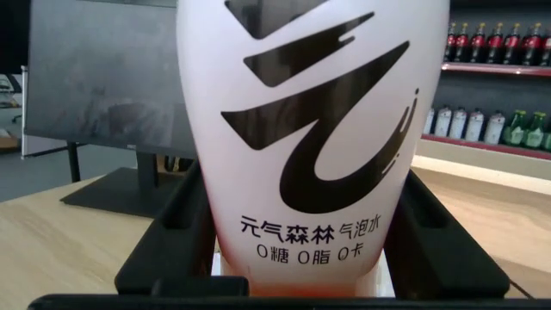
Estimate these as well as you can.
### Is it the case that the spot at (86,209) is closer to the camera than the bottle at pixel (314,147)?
No

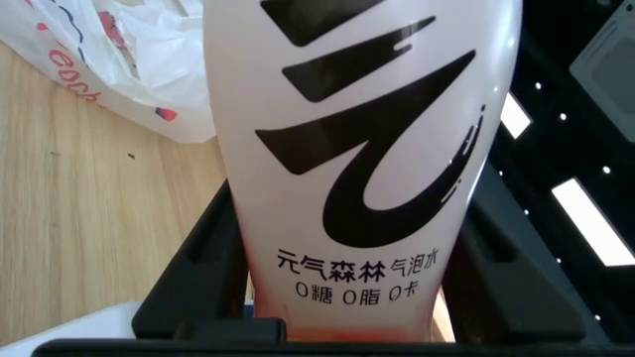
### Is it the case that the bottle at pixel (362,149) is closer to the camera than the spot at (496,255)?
Yes

